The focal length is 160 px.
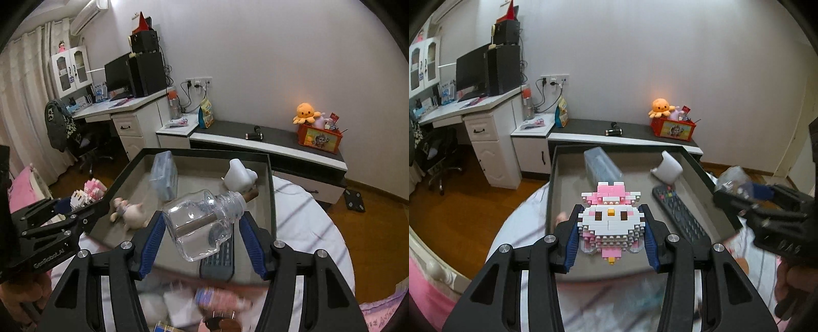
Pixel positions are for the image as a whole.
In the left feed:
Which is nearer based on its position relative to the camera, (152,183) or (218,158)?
(152,183)

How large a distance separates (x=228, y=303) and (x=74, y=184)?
2.136 metres

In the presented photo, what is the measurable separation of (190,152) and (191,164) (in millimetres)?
29

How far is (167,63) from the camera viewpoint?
1.139 m

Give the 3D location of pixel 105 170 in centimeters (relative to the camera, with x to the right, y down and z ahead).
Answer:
(-114.8, -4.9, 163.3)

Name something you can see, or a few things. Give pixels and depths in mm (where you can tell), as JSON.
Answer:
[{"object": "small plush animal", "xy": [130, 211], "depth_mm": 233}, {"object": "tray", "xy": [271, 194], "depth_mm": 222}, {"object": "white patterned cover", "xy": [306, 219], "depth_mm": 219}, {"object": "clear plastic bottle", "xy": [202, 224]}]

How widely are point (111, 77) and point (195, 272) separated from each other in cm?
186.5

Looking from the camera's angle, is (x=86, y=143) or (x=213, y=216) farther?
(x=86, y=143)

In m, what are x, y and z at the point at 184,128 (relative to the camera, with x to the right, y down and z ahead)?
(-0.131, -0.359, 1.176)

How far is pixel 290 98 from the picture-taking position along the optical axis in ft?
3.095

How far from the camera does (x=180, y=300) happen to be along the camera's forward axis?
146 millimetres

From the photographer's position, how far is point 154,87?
3.648 feet

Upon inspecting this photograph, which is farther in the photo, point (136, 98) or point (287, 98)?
point (136, 98)

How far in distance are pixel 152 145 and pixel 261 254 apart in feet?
4.136

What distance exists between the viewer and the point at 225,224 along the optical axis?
105 millimetres

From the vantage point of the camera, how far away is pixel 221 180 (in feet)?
1.047

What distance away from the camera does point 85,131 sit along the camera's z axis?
141.4cm

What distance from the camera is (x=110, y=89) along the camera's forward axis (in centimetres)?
136.9
